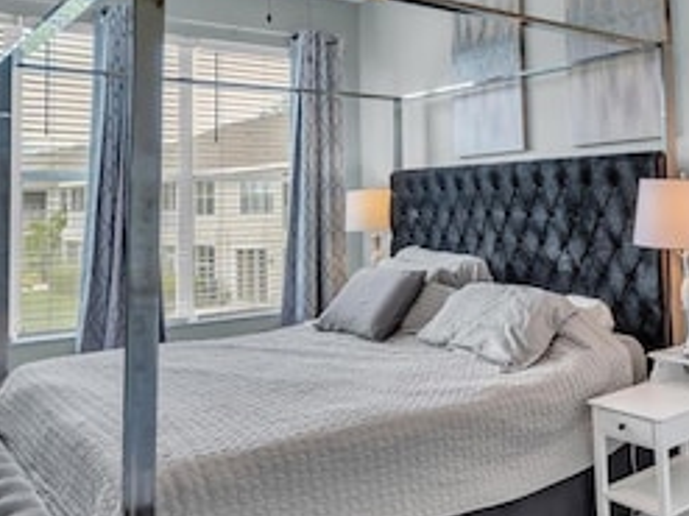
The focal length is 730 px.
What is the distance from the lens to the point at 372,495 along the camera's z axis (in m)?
2.14

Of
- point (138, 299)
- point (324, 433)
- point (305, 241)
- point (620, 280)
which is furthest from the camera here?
point (305, 241)

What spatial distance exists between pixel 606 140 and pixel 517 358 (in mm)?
1201

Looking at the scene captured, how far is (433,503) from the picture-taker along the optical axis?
88.0 inches

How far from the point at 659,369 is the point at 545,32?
6.04ft

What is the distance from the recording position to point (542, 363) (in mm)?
2663

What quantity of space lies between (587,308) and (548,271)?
405mm

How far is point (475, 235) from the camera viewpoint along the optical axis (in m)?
3.74

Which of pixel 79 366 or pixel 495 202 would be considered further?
pixel 495 202

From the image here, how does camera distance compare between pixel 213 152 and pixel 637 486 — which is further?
pixel 213 152

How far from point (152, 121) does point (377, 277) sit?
6.55 ft

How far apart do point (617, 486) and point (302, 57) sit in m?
3.26

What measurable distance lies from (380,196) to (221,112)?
113cm

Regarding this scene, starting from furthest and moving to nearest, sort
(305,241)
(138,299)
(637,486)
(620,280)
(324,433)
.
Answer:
(305,241)
(620,280)
(637,486)
(324,433)
(138,299)

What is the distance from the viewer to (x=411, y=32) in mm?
4603

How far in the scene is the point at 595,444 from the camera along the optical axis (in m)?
2.51

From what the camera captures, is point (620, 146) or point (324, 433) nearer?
point (324, 433)

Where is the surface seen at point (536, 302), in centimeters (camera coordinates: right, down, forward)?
(77, 18, 278)

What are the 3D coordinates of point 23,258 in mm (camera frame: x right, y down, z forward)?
(-1651, -5, 4303)

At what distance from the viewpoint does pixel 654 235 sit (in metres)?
2.54

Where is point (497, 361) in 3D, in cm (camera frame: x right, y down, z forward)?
(59, 39, 270)

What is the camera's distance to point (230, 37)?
4.71m

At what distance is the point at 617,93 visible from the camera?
10.3 feet
